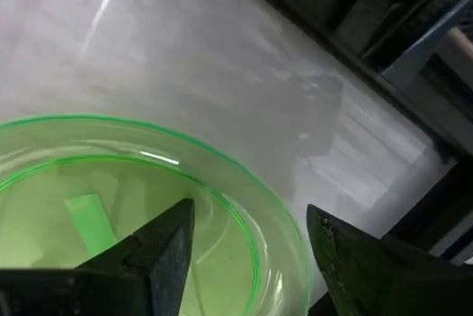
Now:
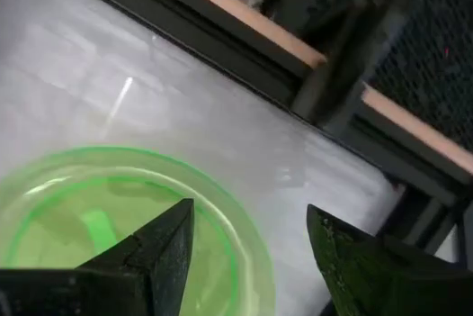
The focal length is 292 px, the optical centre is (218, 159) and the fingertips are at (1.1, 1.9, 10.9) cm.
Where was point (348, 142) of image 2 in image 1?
[406, 96]
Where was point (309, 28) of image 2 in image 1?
out of view
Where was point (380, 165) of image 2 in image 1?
[437, 129]
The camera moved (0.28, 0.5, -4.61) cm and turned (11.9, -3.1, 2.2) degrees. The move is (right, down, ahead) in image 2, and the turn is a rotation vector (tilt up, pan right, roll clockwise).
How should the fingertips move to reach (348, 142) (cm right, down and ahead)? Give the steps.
Match in image 1: (406, 96)
Lens distortion: small
Without the rotation = (406, 96) rotated by (-11.9, 3.1, -2.2) degrees = (422, 149)
Disparity in x = 422 − 348 = 74 px
Pixels from centre = 422 − 218 = 204 px
Depth = (focal length × move right − pixels from centre × move ahead) / disparity = (292 × 0.28 − 204 × (-4.61)) / 74 = (81.76 − (-940.44)) / 74 = 1022.2 / 74 = 13.8 cm
Right of the camera = (x − centre x) × depth / focal length = (348 − 218) × 13.8 / 292 = 6.1 cm
Down from the camera = (y − centre y) × depth / focal length = (142 − 159) × 13.8 / 292 = -0.8 cm
From the fingertips = (right, down, depth) − fingertips = (6.1, -0.8, 13.8) − (1.1, 1.9, 10.9) = (5.0, -2.7, 2.9) cm
If I closed now, would that point be between the fingertips? no
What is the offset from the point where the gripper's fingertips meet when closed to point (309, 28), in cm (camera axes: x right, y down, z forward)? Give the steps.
Match in image 1: out of view, so can't triangulate
Depth by eye ≈ 12.6 cm
Right of the camera = (x − centre x) × depth / focal length = (309 − 218) × 12.6 / 292 = 3.9 cm
Down from the camera = (y − centre y) × depth / focal length = (28 − 159) × 12.6 / 292 = -5.7 cm
From the fingertips = (right, down, depth) − fingertips = (3.9, -5.7, 12.6) − (1.1, 1.9, 10.9) = (2.8, -7.6, 1.7) cm
If I closed now, would that point be between the fingertips? no
